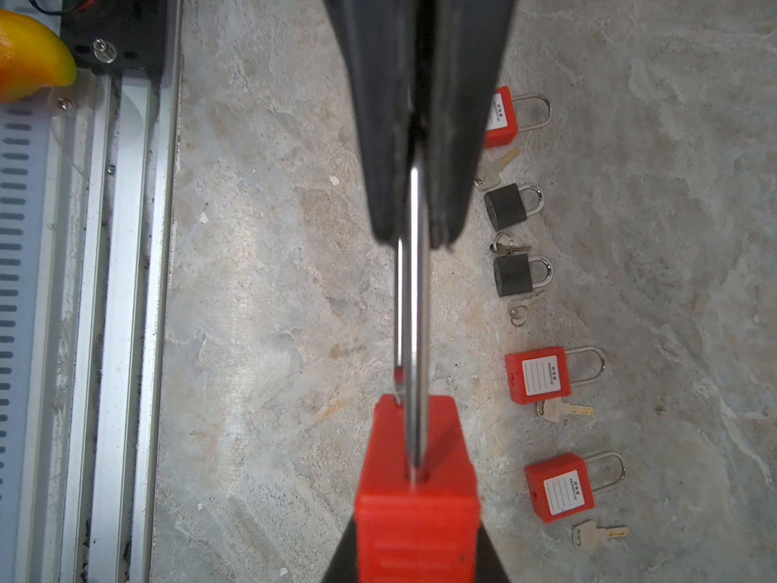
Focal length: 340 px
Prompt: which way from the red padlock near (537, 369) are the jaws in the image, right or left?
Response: left

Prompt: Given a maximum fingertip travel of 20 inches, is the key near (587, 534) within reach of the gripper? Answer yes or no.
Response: Yes.

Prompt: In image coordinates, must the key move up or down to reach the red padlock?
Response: up

